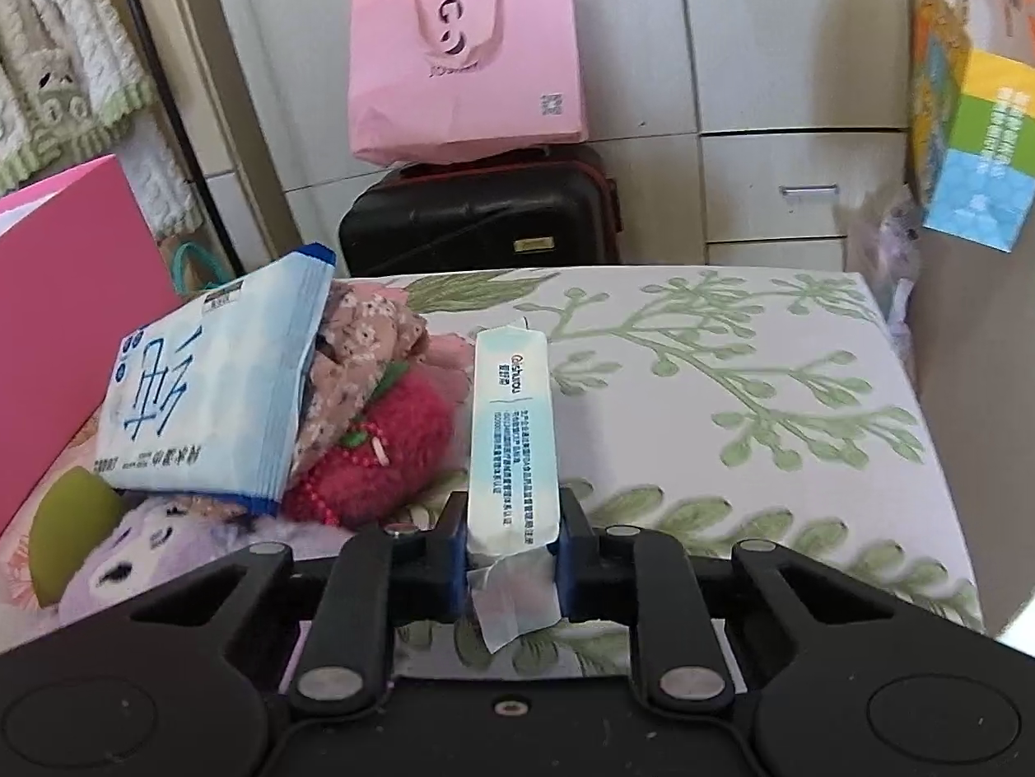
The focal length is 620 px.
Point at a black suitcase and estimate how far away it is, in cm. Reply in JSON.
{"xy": [529, 206], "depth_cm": 71.9}
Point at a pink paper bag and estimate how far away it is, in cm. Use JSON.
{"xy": [460, 57], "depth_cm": 70.6}
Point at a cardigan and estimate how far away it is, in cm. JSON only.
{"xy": [21, 64], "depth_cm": 71.0}
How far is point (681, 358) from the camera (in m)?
0.229
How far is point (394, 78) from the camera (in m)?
0.736
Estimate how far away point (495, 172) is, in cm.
77.1
